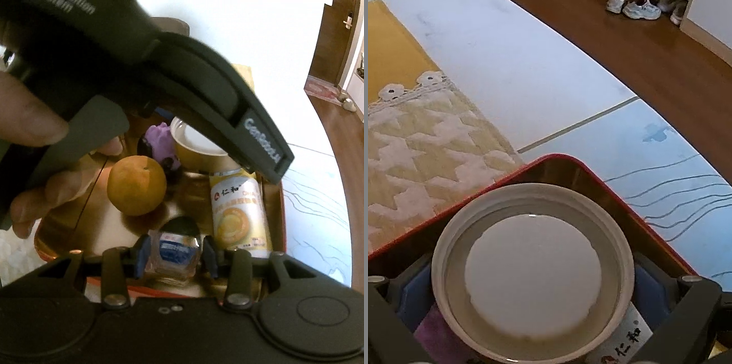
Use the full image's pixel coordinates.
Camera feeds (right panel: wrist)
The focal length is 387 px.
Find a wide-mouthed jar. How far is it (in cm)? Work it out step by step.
Position in the image: (533, 277)
Edge pixels: (432, 275), (634, 275)
Span in pixels = 634 - 432 = 202 px
Real span ≈ 7.0 cm
Distance from the camera = focal length * real span / span in pixels = 387 * 7.0 / 202 = 13.4 cm
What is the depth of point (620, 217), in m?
0.181
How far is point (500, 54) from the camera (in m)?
0.344
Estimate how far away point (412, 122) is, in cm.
27.8
